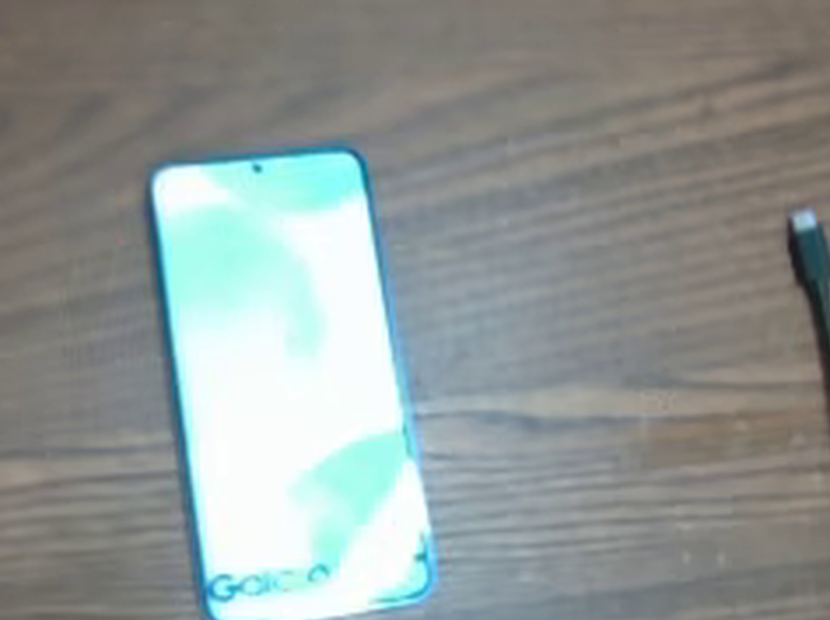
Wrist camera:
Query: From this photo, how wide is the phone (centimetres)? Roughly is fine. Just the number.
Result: 7
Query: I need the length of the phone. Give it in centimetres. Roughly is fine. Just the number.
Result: 16
